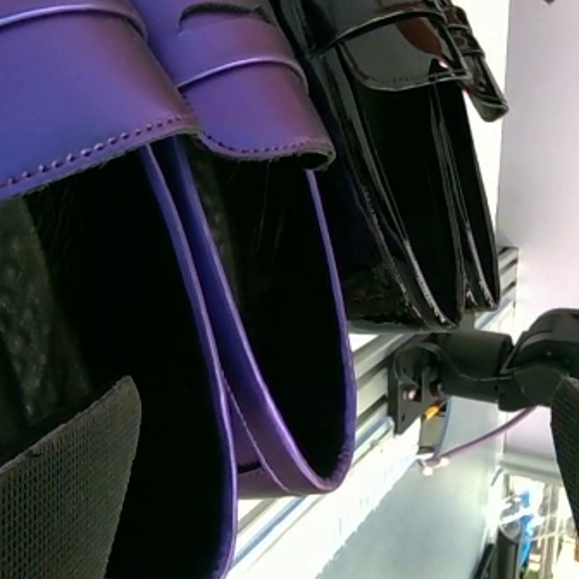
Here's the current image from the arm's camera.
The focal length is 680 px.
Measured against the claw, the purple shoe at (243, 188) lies left.
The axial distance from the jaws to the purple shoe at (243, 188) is 12 cm.
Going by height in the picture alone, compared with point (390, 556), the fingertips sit higher.
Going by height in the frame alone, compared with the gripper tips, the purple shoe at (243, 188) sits higher.
